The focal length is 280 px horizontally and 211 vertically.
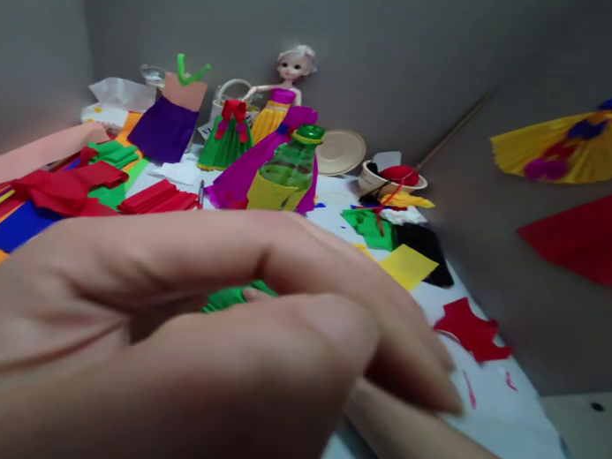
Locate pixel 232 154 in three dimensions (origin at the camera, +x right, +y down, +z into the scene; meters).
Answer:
(-0.144, -0.204, 0.533)

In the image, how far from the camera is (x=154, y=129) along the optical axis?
459mm

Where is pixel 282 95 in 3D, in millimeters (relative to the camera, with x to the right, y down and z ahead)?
(-40, -333, 502)

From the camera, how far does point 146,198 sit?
1.233ft

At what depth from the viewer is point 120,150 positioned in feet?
1.47

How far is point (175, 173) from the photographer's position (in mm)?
485

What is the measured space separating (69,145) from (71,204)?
7.77 inches

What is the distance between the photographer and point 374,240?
55.3 cm

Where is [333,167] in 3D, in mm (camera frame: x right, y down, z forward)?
(60, -199, 703)

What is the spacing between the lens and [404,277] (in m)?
0.50

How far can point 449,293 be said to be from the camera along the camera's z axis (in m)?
0.51

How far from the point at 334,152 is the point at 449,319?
0.47 meters

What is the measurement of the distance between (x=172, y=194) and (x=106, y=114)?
0.33m

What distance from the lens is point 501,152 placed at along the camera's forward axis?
0.54 m

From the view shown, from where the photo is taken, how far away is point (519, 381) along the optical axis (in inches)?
16.96

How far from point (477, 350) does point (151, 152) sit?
0.65 meters

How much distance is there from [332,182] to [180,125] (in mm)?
400
